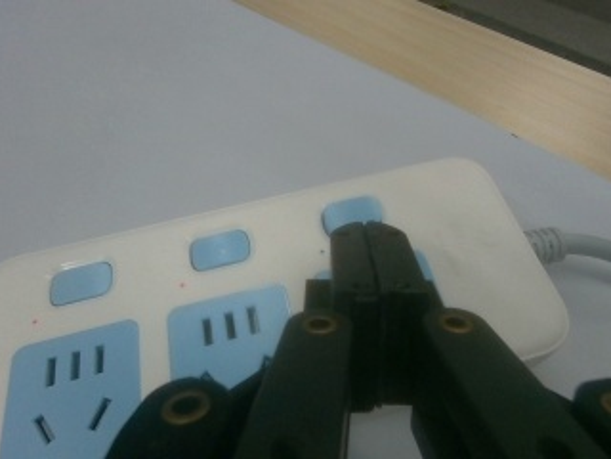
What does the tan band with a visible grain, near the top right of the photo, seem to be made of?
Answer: Wood or wood-look material
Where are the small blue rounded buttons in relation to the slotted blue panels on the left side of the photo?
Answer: The buttons are above the slotted blue panels in the photo.
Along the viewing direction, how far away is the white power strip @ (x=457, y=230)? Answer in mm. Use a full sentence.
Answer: The camera is separated from the white power strip @ (x=457, y=230) by 129 millimeters.
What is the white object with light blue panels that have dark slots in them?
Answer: A power strip
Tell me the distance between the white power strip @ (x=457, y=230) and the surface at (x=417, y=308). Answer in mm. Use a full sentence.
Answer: From the white power strip @ (x=457, y=230) to the surface at (x=417, y=308) it is 59 millimeters.
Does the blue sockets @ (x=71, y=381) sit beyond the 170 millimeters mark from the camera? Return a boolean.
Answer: false
